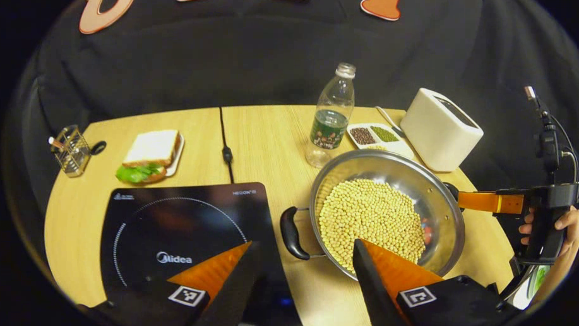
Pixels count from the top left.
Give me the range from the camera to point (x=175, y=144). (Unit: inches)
14.5 inches

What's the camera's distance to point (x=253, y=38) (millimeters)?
418 millimeters

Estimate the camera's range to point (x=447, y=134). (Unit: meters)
0.354 meters

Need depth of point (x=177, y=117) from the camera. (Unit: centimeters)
49.1 centimeters

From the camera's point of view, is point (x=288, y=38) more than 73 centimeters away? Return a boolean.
False

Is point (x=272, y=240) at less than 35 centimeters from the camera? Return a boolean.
True

